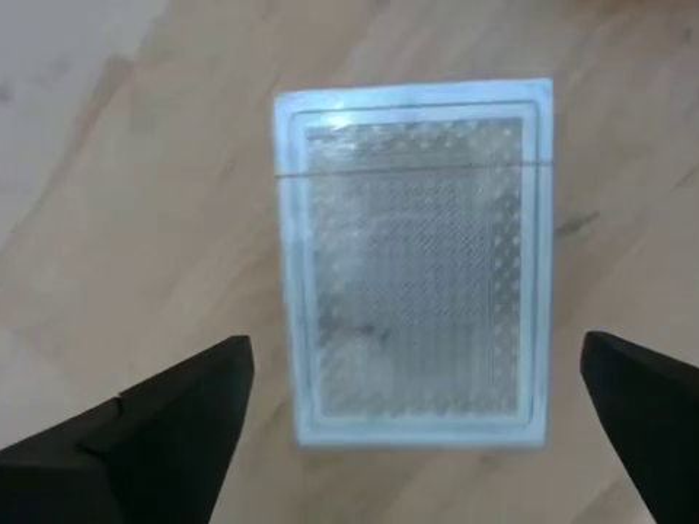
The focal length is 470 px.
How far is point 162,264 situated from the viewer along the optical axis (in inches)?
5.84

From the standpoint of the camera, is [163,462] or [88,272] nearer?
[163,462]

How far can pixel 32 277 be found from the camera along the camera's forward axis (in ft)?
0.51

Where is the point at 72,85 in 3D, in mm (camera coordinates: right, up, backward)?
(-81, 52, -142)

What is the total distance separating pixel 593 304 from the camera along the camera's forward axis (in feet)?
0.44

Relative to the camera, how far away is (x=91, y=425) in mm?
66

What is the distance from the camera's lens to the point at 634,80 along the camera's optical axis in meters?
0.12

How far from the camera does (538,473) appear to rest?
0.481ft

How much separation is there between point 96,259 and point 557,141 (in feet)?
0.47

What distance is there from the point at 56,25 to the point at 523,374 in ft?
0.55

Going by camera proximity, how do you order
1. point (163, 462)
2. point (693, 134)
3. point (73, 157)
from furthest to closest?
point (73, 157)
point (693, 134)
point (163, 462)

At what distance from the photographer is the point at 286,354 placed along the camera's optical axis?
0.489ft

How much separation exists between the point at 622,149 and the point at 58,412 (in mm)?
195

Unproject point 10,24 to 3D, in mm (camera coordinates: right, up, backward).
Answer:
(-97, 69, -140)

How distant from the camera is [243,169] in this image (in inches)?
5.52

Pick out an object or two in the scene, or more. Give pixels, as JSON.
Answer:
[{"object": "small white-and-blue patterned card", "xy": [414, 261]}]

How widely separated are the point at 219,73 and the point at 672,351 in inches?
6.11

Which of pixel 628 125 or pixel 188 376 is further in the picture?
pixel 628 125
